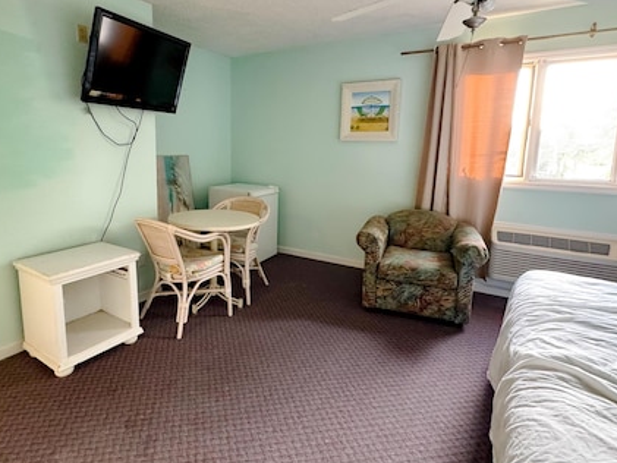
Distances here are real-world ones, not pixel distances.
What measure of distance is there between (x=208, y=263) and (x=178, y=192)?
132 centimetres

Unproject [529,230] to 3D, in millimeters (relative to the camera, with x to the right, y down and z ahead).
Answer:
(1848, -40, 3425)

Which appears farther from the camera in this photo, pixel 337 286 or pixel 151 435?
pixel 337 286

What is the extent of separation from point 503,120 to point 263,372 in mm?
2843

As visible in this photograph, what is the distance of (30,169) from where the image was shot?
2.03 meters

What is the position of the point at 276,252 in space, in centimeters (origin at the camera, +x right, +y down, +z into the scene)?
(-45, 24, 455)

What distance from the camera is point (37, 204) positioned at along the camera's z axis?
2.11 m

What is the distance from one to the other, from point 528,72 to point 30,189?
13.1ft

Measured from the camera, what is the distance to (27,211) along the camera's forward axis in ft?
6.79

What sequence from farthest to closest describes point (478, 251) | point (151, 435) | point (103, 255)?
1. point (478, 251)
2. point (103, 255)
3. point (151, 435)

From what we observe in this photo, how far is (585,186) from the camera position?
327cm

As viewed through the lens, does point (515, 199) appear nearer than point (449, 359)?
No

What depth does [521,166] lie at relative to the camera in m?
3.48

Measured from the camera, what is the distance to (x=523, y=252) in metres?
3.39

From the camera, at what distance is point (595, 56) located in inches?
122

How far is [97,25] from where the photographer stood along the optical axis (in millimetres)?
1917

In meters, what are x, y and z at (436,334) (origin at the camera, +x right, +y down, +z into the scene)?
(0.90, 0.74, 2.92)

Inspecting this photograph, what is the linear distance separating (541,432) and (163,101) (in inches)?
110

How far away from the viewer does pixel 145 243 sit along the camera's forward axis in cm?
263

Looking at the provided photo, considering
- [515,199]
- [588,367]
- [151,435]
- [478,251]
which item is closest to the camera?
[588,367]

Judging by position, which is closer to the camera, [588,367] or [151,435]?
[588,367]

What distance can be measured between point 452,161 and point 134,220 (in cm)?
284

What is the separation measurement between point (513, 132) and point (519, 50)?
690 millimetres
